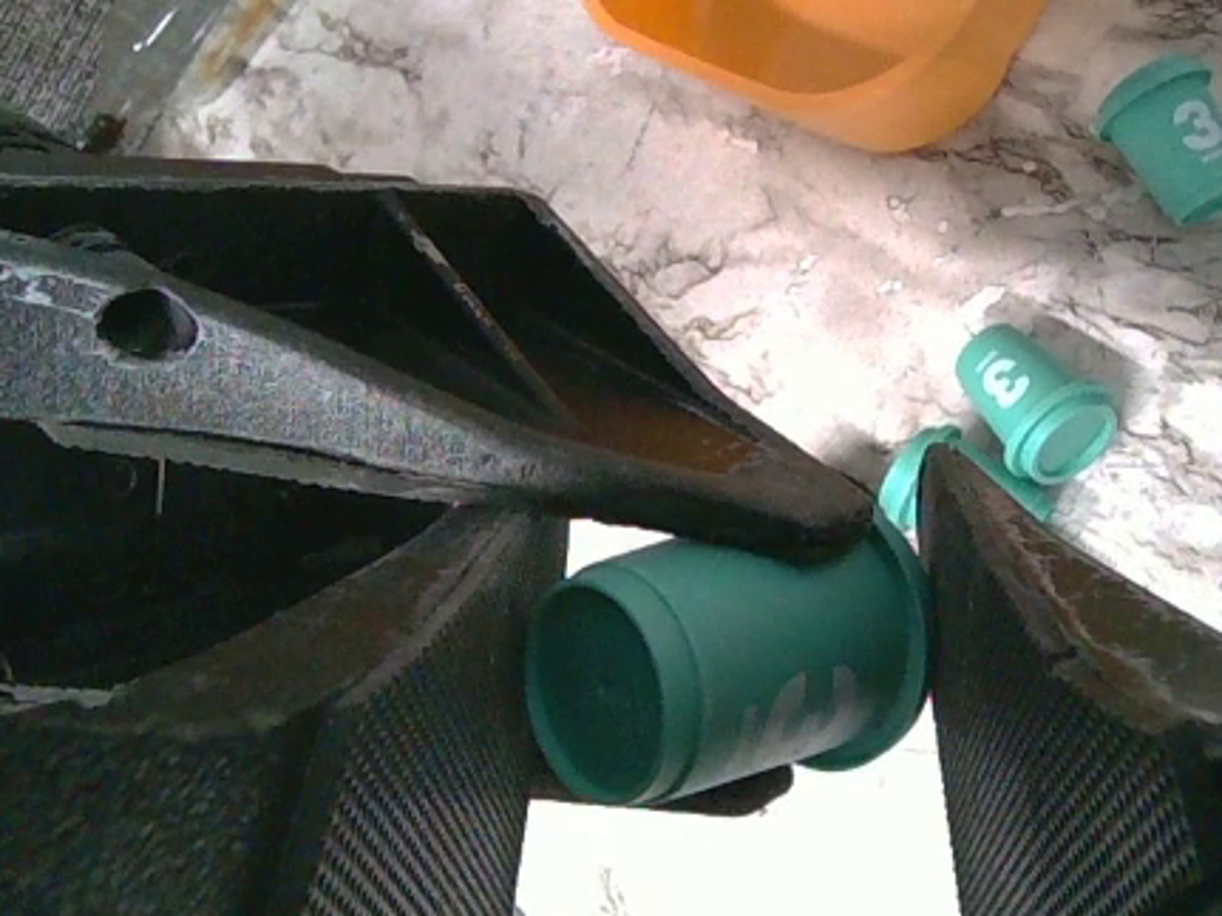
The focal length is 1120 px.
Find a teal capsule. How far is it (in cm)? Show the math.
Location: (752, 687)
Edge pixels: (704, 545), (754, 775)
Apparent span = √((754 - 704)² + (775 - 545)²) = 235 px
True span ≈ 2.5 cm
Depth = focal length · true span / apparent span = 1120 · 2.5 / 235 = 11.9 cm
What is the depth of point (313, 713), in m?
0.068
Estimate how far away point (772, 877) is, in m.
0.350
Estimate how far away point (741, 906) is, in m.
0.352
